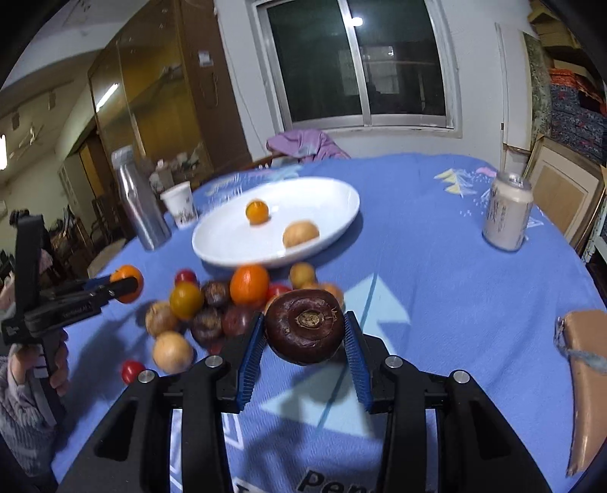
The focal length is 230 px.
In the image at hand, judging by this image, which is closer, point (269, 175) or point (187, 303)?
point (187, 303)

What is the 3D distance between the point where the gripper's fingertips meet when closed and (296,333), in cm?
2.7

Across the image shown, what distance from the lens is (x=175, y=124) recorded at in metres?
1.285

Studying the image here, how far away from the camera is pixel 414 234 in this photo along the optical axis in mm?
285

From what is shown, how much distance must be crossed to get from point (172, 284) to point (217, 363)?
279 mm

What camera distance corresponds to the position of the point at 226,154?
4.137 ft

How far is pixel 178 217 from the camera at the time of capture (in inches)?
17.31

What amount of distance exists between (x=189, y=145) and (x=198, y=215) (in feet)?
4.152

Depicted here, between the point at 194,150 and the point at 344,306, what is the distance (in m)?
1.629

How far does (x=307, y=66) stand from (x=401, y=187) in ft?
4.393

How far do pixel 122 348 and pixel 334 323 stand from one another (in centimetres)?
27.9

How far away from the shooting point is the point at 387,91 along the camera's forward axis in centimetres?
108.5

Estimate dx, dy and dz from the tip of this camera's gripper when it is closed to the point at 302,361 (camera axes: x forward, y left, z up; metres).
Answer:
(-0.027, 0.002, -0.011)

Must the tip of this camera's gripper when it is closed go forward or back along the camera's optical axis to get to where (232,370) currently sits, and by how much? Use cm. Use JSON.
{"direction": "back", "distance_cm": 5.6}

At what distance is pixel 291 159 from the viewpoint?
132.8 cm

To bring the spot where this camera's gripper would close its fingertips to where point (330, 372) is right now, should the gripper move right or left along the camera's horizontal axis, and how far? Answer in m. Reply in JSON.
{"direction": "right", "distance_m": 0.019}

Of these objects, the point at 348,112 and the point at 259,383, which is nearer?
the point at 259,383

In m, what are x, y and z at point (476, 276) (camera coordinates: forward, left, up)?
(0.206, -0.188, -0.019)

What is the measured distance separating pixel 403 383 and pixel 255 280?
0.176 m

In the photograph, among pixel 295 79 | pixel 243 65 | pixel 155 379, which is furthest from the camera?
pixel 295 79

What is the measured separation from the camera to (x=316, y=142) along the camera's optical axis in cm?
105.3

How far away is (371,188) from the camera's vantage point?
0.417 meters

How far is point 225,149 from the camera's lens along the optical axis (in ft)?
4.084

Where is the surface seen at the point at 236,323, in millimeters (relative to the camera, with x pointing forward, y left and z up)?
(184, 57, -54)

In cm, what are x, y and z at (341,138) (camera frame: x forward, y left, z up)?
(128.6, -22.4, 73.1)

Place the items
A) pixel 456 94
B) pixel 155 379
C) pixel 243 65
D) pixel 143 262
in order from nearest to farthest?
1. pixel 155 379
2. pixel 143 262
3. pixel 456 94
4. pixel 243 65

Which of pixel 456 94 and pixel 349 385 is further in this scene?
pixel 456 94
